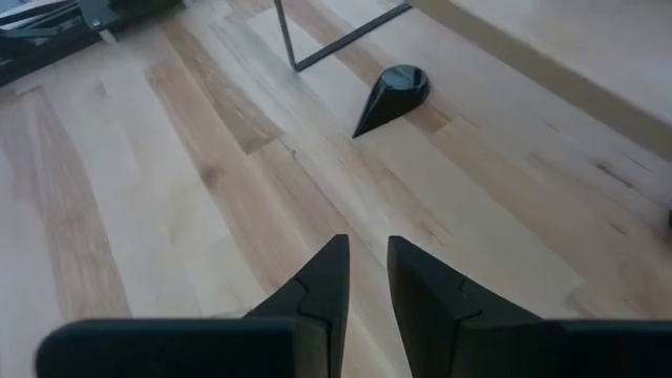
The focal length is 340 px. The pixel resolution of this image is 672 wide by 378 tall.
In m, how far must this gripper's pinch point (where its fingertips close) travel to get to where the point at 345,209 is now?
0.156

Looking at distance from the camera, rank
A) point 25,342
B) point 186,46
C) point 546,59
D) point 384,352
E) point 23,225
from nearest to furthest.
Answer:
point 546,59 → point 384,352 → point 25,342 → point 23,225 → point 186,46

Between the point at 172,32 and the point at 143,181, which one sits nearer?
the point at 143,181

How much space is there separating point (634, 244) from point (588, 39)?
0.584 ft

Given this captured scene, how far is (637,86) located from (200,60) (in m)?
0.389

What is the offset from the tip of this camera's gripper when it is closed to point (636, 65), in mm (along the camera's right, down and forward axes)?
(88, -59, 1)

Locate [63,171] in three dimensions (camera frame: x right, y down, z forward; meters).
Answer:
(-0.260, -0.018, 0.322)

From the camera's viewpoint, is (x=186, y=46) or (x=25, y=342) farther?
(x=186, y=46)

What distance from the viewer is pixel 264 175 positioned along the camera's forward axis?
0.956ft

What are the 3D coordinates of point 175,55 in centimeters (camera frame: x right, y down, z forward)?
(-18.6, -15.8, 39.3)

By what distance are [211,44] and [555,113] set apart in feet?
1.197

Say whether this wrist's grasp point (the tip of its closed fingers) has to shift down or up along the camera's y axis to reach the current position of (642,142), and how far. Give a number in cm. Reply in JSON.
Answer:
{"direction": "up", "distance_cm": 3.4}

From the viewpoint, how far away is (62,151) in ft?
1.102

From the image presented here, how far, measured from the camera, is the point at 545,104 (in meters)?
0.293

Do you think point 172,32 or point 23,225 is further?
point 172,32

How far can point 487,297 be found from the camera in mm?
66

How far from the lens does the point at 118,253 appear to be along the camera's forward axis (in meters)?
0.270

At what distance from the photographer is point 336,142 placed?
0.984ft

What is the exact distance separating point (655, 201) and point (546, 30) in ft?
0.654

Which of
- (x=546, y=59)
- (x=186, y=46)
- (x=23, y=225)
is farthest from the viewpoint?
(x=186, y=46)

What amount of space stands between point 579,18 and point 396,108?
7.22 inches

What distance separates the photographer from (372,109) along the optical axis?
30.3 cm

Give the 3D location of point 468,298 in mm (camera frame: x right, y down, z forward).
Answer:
(25, 21, 65)

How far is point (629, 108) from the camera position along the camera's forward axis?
0.344ft

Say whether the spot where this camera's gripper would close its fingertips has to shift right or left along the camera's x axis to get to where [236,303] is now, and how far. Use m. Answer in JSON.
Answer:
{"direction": "left", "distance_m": 0.080}

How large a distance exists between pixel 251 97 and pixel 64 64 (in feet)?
0.860

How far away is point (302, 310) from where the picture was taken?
0.061 m
